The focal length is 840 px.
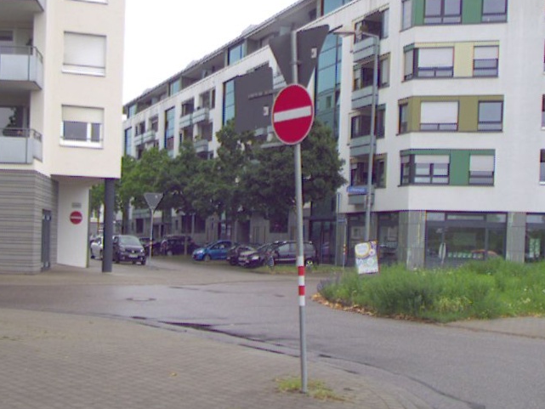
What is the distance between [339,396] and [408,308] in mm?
10001

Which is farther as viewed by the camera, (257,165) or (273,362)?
(257,165)

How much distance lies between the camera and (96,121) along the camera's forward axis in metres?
32.9

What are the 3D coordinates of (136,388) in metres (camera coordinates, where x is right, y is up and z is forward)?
(-1.33, -1.72, 8.01)

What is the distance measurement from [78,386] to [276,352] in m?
4.38

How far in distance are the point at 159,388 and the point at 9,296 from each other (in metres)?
13.8

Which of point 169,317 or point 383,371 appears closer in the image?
point 383,371

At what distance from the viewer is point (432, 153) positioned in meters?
47.2

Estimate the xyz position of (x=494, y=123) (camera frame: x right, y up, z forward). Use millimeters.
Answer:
(12706, 4419, 51112)

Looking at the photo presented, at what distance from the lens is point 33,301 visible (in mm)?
19654

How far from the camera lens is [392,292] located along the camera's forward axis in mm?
18516

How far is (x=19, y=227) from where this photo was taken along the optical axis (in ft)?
94.0

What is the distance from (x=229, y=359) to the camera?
1059 cm

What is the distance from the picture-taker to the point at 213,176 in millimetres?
57240

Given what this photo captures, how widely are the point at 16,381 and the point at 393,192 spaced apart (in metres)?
41.9

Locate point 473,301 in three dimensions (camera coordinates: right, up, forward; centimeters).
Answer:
(417, -198, 1818)

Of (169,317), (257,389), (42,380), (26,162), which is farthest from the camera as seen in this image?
(26,162)

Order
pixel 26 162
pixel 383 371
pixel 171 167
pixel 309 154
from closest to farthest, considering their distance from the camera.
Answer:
pixel 383 371, pixel 26 162, pixel 309 154, pixel 171 167

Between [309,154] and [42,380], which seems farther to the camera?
[309,154]

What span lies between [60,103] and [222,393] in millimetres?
25860

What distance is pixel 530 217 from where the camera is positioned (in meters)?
46.3

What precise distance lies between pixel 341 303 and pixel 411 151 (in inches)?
1080

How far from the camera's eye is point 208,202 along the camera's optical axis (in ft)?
180
